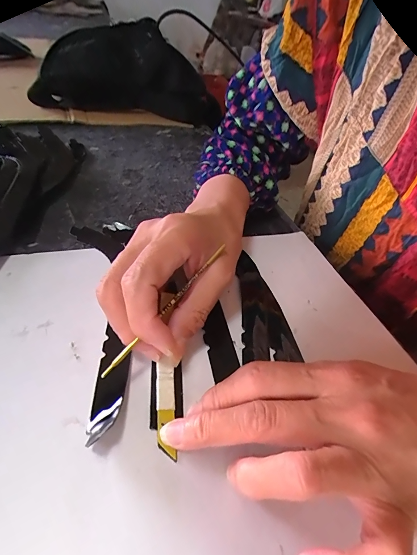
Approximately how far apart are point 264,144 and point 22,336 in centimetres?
29.1

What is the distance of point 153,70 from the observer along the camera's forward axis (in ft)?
1.821

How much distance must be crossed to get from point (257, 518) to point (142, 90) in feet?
1.923

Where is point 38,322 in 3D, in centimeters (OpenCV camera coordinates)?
(-11.2, 3.0, 21.9)

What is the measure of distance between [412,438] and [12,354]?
0.216m

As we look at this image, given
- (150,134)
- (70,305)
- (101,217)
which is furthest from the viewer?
(150,134)

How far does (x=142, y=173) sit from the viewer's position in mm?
394

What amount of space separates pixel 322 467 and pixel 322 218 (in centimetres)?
24.9

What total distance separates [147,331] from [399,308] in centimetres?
23.4

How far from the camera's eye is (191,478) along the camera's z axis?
0.160m

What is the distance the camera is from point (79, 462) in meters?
0.159

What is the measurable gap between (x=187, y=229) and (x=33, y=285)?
5.33 inches

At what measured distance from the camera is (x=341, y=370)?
0.157 metres

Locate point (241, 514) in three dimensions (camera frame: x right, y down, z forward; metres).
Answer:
(0.015, 0.108, 0.150)

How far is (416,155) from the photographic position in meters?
0.226

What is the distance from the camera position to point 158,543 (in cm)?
14.0

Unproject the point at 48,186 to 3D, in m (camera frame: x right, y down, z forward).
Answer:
(-0.158, -0.090, 0.324)

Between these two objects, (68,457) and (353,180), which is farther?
(353,180)

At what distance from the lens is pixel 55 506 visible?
146 millimetres

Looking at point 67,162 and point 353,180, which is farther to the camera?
point 67,162

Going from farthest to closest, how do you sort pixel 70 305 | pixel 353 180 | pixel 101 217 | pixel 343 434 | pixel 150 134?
1. pixel 150 134
2. pixel 101 217
3. pixel 353 180
4. pixel 70 305
5. pixel 343 434

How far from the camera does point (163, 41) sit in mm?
542

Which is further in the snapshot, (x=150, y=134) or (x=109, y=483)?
(x=150, y=134)
